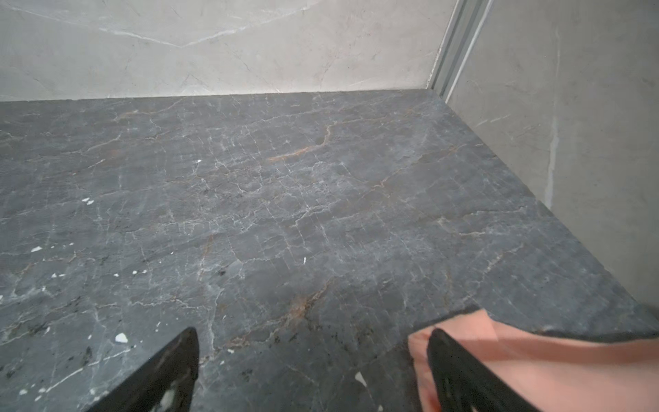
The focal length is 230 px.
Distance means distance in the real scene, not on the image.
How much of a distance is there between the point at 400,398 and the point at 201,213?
21.1 centimetres

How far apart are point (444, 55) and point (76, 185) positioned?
0.547m

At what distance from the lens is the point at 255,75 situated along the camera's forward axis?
396 mm

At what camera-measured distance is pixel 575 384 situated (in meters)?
0.124

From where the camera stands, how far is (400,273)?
19.1 cm

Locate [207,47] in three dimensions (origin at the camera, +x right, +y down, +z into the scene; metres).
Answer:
(-0.167, -0.232, 0.359)

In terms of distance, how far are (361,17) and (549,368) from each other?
1.414ft

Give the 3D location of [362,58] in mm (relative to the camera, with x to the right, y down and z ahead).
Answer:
(83, -241, 401)

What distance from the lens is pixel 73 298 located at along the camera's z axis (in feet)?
0.562

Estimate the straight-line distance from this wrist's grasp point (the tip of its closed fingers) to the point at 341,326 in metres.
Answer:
0.079

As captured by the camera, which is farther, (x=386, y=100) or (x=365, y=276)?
(x=386, y=100)

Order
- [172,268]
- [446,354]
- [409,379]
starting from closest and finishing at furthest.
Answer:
[446,354] < [409,379] < [172,268]

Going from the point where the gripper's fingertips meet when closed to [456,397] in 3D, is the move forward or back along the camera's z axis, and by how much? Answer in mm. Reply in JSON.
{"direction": "back", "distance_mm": 17}

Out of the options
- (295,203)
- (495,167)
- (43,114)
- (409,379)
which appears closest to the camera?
(409,379)

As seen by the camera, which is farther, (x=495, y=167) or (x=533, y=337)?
(x=495, y=167)

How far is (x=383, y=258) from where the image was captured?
199mm

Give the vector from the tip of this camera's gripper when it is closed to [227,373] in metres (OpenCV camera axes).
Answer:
(-0.054, 0.048, 0.051)

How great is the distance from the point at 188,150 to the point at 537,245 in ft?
1.250

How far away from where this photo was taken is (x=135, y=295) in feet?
0.571

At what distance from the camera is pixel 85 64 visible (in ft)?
1.154

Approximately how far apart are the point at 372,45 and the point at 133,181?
1.301 feet

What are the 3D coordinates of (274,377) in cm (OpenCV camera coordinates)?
(-2.5, 10.1, 14.5)

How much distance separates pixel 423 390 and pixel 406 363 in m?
0.022

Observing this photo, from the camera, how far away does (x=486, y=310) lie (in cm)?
17.4

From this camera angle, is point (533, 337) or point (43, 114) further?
point (43, 114)

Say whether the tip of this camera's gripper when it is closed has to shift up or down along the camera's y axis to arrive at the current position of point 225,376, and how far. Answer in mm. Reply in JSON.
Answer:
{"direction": "down", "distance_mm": 49}

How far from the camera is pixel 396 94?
15.56 inches
